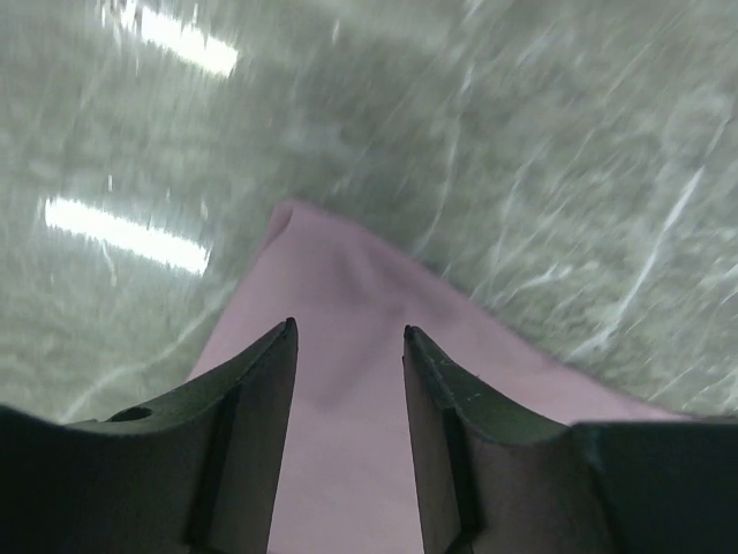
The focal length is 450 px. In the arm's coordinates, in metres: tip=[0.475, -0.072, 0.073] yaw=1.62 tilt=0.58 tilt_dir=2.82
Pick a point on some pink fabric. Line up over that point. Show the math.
Pink fabric: at (352, 291)
Going straight down, the gripper lands at: (325, 276)
Error right in the picture: about 0.012 m
Error up in the picture: about -0.009 m
Picture right, in the arm's axes = (cos(yaw), sin(yaw)) = (cos(1.62), sin(1.62)) = (-0.049, 0.999)
Picture up, in the arm's axes = (-sin(yaw), cos(yaw)) = (-0.999, -0.049)
Move = error right * picture right + error up * picture up = 0.012 * (-0.049, 0.999) + (-0.009) * (-0.999, -0.049) = (0.008, 0.012) m
New position = tip + move = (0.475, -0.072) + (0.008, 0.012) = (0.483, -0.060) m
Length of the move = sqrt(0.008^2 + 0.012^2) = 0.014 m
Lined up before moving (within 0.02 m)? 0.014 < 0.02, so yes
